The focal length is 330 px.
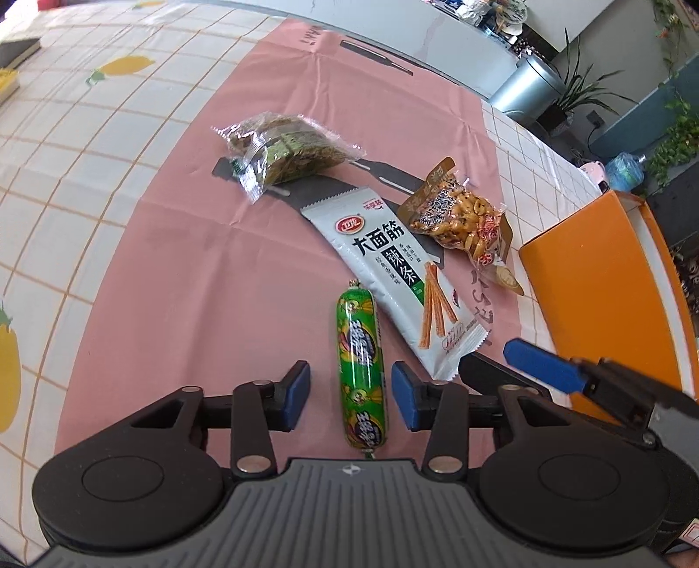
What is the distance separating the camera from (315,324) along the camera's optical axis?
17.8 cm

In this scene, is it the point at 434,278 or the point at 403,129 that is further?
the point at 403,129

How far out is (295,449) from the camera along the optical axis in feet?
0.487

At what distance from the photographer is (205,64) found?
8.68 inches

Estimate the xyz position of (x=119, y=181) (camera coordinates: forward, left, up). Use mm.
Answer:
(158, 145, 69)

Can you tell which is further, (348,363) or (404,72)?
(404,72)

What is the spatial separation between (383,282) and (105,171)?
0.638 ft

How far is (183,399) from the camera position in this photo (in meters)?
0.083

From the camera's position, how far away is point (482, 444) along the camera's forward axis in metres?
0.184

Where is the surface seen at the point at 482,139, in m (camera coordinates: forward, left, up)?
(0.330, -0.155, 0.179)

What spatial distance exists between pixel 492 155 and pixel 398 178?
16.1 centimetres

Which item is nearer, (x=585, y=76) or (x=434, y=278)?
(x=434, y=278)

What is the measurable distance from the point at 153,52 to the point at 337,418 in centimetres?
35.0

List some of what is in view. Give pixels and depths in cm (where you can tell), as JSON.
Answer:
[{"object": "pink cloth", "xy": [182, 270], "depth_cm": 15.8}, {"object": "bench", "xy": [65, 143]}, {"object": "white spicy-strip packet", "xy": [394, 270], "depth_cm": 19.6}, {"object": "peanut bag", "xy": [461, 219], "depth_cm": 23.0}, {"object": "green sausage stick", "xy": [361, 371], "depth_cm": 14.8}, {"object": "orange box", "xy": [599, 279], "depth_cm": 20.9}]

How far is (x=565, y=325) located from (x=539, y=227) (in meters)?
0.131

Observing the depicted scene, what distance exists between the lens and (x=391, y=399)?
17.7 centimetres

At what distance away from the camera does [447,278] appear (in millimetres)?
230

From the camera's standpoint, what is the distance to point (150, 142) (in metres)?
0.176
